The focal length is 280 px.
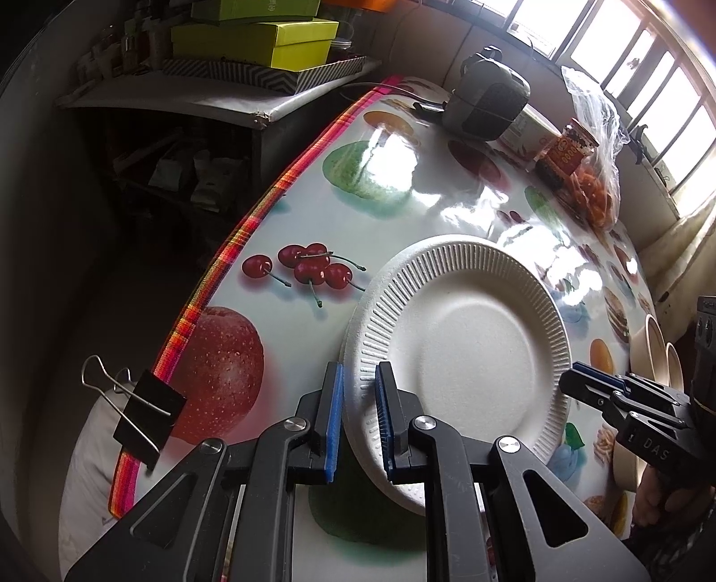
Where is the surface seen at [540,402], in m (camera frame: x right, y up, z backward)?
(0.129, -0.071, -0.152)

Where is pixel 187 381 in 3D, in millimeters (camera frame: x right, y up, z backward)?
(-93, -45, -126)

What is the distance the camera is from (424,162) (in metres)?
0.264

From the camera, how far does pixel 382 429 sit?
86 millimetres

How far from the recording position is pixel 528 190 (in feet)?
1.059

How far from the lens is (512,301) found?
0.175 m

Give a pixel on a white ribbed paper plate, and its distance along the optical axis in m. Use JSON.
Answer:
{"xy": [465, 353], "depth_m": 0.154}

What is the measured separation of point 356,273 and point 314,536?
0.533 ft

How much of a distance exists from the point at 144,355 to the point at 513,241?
2.972ft

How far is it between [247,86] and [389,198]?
11.65 inches

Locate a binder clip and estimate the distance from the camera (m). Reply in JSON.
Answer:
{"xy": [143, 416], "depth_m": 0.108}

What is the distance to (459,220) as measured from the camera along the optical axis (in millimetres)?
234

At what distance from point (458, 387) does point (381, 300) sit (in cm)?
6.8

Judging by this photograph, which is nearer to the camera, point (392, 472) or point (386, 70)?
point (392, 472)

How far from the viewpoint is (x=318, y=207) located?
197mm

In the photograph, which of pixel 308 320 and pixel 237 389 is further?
pixel 308 320

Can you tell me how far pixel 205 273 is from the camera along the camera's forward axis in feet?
0.511

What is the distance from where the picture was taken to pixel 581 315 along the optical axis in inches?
9.25

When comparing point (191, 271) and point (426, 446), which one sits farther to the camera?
point (191, 271)
